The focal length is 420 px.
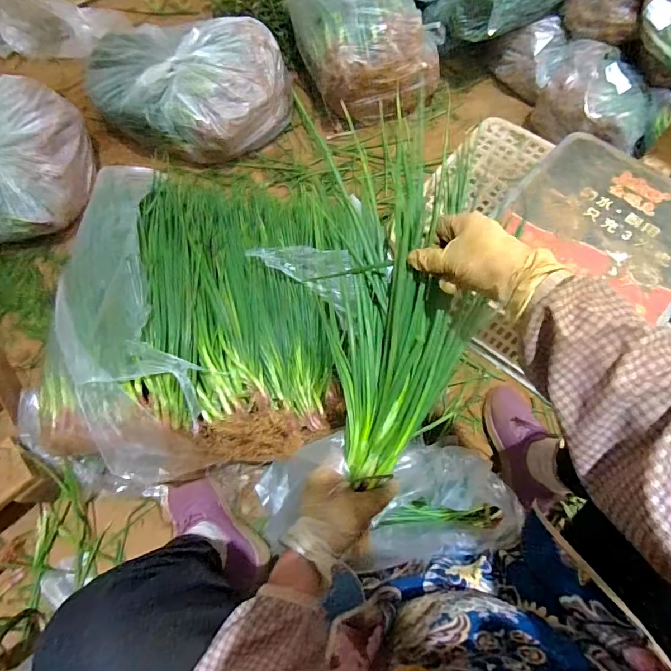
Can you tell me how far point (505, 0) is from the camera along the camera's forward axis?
2.947 ft

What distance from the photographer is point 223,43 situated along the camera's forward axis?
3.016 feet

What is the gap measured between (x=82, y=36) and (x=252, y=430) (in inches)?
51.79

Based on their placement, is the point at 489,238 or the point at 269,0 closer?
the point at 489,238

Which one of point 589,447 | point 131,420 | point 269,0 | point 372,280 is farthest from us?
point 269,0

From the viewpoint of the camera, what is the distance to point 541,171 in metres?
0.683

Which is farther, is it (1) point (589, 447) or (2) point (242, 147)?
(2) point (242, 147)

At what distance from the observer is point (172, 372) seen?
581 mm

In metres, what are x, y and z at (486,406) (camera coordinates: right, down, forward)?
(0.292, 0.134, 0.810)

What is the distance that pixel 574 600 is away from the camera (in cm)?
39.2

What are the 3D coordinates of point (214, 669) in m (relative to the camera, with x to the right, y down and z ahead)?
(-0.092, 0.253, 0.336)

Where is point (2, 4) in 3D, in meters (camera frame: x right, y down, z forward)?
(-0.946, -0.943, 1.165)

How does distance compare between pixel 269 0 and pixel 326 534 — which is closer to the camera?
pixel 326 534

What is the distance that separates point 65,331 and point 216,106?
1.968ft

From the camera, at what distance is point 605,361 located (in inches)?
11.17

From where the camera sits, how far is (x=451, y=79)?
115.4 cm

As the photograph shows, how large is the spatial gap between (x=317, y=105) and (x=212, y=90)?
31.8cm

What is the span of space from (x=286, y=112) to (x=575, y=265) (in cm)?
80.4

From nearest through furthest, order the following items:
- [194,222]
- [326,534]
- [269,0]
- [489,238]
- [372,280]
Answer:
[489,238]
[326,534]
[372,280]
[194,222]
[269,0]

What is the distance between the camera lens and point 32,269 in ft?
3.138

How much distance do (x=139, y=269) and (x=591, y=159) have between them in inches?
29.52

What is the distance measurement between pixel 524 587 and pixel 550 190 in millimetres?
571

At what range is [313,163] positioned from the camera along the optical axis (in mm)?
1084
